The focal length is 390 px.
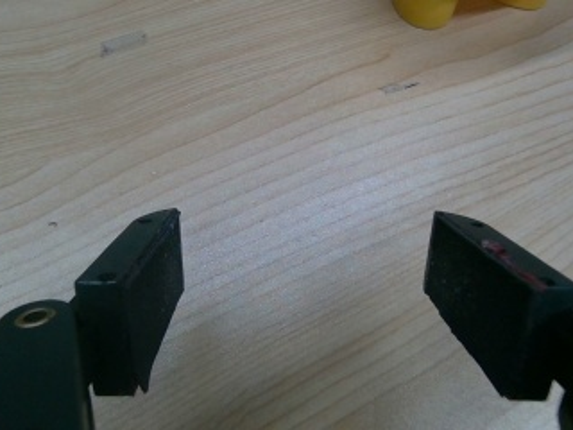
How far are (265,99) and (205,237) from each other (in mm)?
68

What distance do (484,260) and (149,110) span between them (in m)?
0.132

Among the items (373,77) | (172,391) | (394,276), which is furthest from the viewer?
(373,77)

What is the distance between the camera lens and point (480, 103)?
175 millimetres

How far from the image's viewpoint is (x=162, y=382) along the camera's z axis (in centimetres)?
10.7

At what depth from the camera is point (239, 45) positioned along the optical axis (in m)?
0.179

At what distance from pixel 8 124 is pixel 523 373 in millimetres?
179

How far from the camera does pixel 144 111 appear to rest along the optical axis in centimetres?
15.4

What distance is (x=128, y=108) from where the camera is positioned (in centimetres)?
15.4

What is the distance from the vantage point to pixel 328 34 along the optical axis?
18.8cm

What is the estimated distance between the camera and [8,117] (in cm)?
14.6

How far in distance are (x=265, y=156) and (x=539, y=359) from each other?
0.106 metres

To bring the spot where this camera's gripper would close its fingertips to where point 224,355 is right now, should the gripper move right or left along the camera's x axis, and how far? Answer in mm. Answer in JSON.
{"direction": "left", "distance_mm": 22}

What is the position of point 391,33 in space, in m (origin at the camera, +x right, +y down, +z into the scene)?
(0.051, -0.089, 0.193)

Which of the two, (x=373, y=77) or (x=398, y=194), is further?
(x=373, y=77)

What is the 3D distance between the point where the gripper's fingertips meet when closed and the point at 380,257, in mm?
34

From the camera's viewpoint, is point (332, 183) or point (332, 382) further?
point (332, 183)

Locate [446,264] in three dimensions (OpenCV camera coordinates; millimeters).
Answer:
(37, 12, 93)

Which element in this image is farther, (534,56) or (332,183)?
(534,56)

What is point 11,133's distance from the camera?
5.62 inches

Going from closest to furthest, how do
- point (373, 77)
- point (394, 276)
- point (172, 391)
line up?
point (172, 391), point (394, 276), point (373, 77)

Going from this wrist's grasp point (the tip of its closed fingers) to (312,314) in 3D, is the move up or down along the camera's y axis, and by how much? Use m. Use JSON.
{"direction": "down", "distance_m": 0.023}

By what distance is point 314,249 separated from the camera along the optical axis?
13.2 cm

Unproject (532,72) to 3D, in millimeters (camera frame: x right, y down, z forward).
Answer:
(116, -67, 187)

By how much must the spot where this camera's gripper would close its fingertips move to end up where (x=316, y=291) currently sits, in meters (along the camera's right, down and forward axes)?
(0.005, 0.017, 0.011)

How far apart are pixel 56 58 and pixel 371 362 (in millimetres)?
176

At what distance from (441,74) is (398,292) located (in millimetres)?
110
